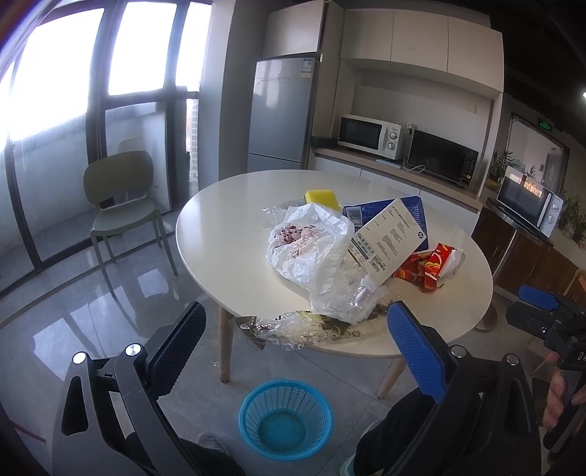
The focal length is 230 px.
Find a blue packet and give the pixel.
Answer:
(414,212)

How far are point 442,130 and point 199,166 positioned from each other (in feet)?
6.766

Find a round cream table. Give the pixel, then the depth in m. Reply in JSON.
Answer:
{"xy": [227, 234], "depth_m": 0.375}

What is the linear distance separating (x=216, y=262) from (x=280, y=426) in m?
0.730

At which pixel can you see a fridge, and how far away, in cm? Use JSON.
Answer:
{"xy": [282, 114], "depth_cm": 134.6}

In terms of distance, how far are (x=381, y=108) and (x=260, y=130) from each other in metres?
0.968

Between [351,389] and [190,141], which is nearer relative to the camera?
[351,389]

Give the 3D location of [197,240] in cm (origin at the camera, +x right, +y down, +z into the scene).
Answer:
(-16.4, -0.2, 35.0)

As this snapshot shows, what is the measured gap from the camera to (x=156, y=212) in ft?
3.358

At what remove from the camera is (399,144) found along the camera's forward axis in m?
1.235

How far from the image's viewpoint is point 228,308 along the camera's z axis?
24.3 cm

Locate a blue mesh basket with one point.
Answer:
[286, 417]

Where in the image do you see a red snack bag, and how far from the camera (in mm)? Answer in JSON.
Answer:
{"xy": [429, 267], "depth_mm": 269}

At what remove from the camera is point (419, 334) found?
0.255ft

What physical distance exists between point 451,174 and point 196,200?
1.325 m

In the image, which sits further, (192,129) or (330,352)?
(192,129)

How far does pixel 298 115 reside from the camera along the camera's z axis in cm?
130.3

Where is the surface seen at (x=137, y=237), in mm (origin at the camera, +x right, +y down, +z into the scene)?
(-1294, -36, 1511)

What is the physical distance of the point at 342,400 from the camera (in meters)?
0.730

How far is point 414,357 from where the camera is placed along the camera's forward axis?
0.251 ft

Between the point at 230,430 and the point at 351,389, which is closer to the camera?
the point at 230,430

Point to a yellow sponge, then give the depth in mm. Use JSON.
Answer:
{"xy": [322, 196], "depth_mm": 391}

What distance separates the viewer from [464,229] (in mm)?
998
